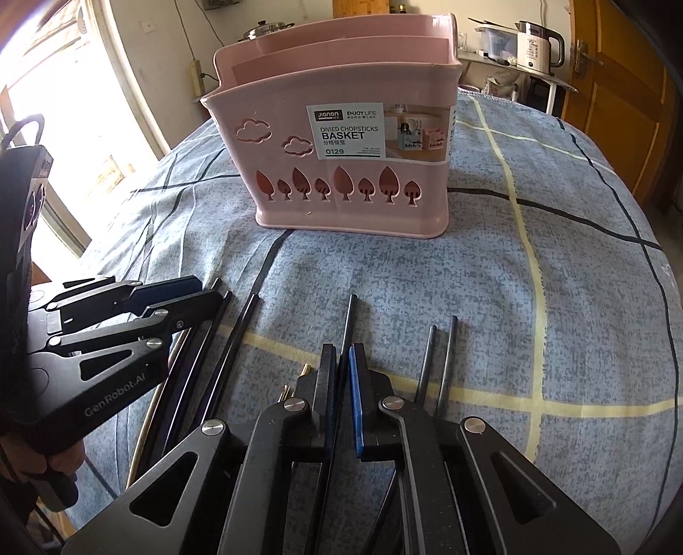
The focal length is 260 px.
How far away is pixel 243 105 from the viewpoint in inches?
4.40

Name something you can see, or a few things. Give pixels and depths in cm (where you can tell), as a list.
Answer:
- kettle (535,41)
- wooden door (618,86)
- black chopstick (350,316): 13.8 cm

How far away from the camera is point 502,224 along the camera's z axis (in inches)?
6.14

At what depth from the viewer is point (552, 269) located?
0.128 meters

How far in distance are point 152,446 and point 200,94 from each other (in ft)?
5.238

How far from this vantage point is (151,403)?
0.123 metres

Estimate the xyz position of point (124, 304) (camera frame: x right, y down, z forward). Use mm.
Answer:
(-127, 11, 116)

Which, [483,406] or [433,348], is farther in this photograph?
[433,348]

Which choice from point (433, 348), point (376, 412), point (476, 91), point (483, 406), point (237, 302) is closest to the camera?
point (376, 412)

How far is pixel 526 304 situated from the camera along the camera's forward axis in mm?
121

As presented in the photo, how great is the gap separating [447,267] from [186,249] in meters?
0.199

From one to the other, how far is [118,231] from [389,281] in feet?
1.147

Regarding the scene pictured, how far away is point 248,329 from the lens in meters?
0.143

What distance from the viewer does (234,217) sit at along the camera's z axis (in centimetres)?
20.6

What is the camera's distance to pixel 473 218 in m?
0.163

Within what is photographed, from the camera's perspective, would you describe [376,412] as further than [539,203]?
No

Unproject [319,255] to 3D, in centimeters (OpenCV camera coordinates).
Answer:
(-1.3, -1.9, 16.4)

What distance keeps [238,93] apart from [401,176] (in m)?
0.103
